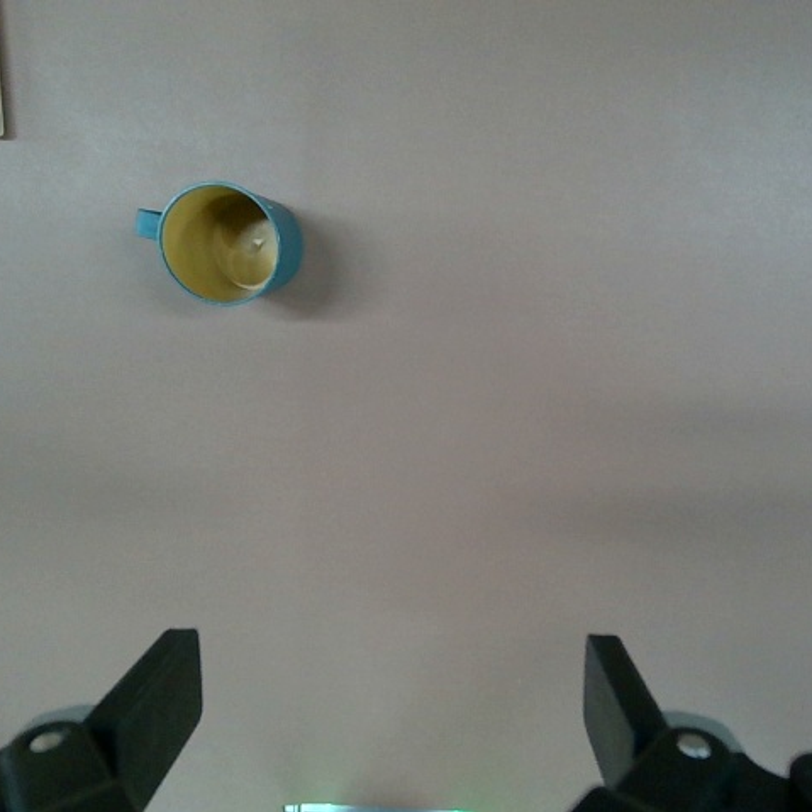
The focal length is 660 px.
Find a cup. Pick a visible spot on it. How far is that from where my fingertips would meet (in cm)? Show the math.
Where the fingertips would meet: at (398, 648), depth ~ 16.4 cm
Cup: at (228, 241), depth ~ 52.8 cm
Ahead = object depth - fingertip depth = 52.8 - 16.4 = 36.4 cm
Right of the fingertips ~ -16.1 cm
Down from the fingertips ~ -19.5 cm
Distance = sqrt(ahead**2 + right**2 + down**2) = sqrt(36.4**2 + (-16.1)**2 + (-19.5)**2) = 44.3 cm
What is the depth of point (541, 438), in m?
0.569
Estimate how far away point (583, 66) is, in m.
0.499
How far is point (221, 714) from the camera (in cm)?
63.6
